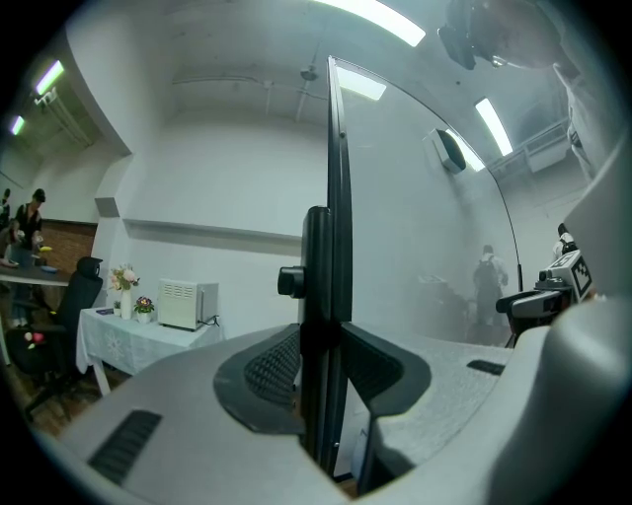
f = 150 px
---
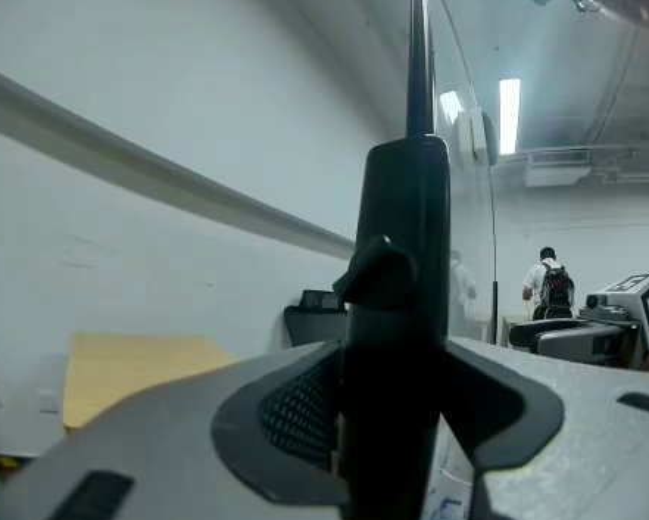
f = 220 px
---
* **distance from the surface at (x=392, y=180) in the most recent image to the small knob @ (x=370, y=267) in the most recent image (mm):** 34
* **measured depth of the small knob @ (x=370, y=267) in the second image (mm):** 79
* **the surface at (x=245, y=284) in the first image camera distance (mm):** 1176
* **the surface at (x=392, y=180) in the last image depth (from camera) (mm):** 78
